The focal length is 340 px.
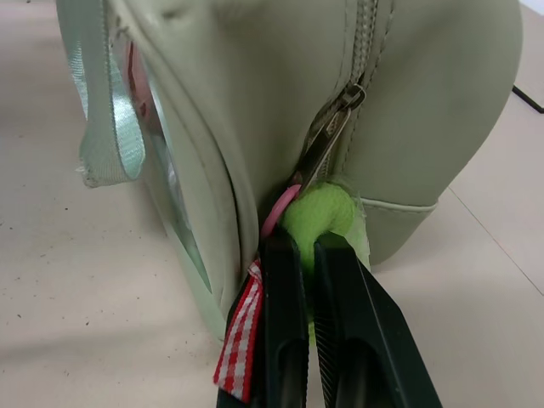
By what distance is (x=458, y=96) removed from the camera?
9.1cm

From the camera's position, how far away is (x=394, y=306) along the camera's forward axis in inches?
2.60

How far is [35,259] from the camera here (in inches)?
6.71

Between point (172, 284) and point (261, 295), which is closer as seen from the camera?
point (261, 295)

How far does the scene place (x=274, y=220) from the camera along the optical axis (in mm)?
84

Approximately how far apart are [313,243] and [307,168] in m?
0.022

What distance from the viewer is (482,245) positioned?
217 mm

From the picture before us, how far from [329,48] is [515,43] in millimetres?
50

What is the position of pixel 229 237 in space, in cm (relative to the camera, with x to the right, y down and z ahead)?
(-0.9, 0.7, 7.6)

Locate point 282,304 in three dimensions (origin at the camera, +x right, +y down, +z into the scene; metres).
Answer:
(0.003, 0.019, 0.063)

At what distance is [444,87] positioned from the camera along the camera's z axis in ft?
0.294

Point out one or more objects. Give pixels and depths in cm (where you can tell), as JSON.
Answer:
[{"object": "red-and-white checked ribbon", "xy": [239, 344], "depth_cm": 6.0}, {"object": "lime-green plush keychain", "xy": [319, 213], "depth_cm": 8.5}, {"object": "pink ring link", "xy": [280, 208]}]

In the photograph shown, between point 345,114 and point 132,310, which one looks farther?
point 132,310

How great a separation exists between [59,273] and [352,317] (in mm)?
161

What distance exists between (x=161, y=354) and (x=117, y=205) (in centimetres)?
9.0

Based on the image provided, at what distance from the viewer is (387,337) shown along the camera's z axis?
0.198ft

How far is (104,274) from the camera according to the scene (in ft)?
0.560

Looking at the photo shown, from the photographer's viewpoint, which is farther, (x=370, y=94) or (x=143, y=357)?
(x=143, y=357)
